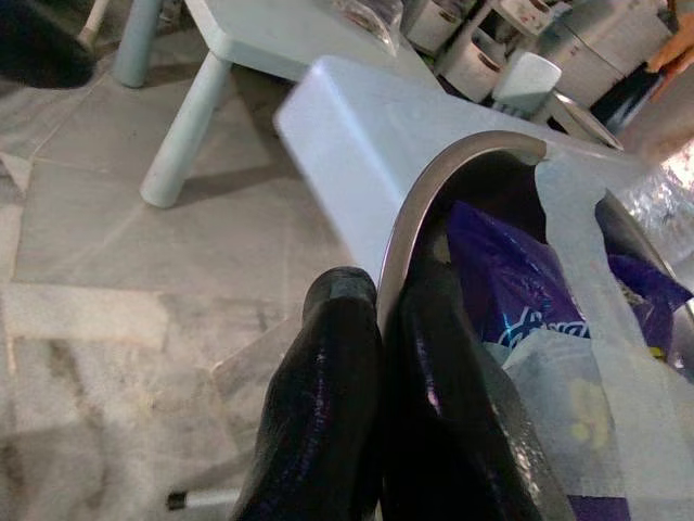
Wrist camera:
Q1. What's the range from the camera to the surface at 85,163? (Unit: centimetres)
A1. 98.3

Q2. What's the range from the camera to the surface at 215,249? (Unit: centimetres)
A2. 103.5

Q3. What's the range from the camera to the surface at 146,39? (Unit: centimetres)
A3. 114.6

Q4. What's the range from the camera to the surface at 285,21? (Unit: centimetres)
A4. 93.9

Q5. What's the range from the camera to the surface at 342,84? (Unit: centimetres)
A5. 20.3

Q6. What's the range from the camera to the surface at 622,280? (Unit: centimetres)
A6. 15.6

